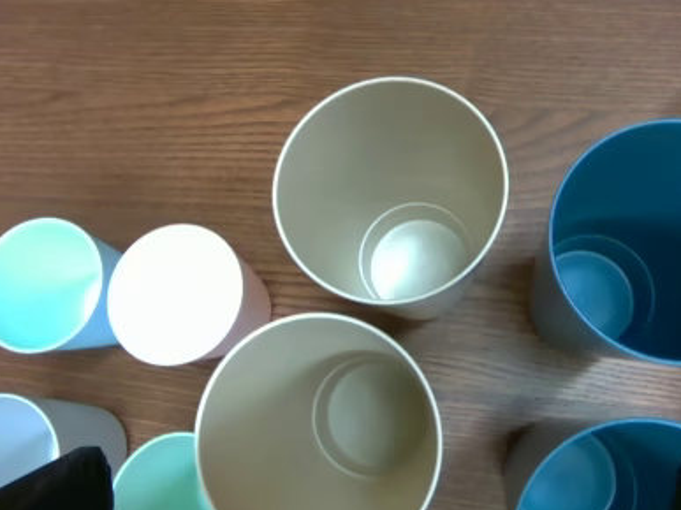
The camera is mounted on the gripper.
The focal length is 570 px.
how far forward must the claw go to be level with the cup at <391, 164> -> That'd be 0.225 meters.
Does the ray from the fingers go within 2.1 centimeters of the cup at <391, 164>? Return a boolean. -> true
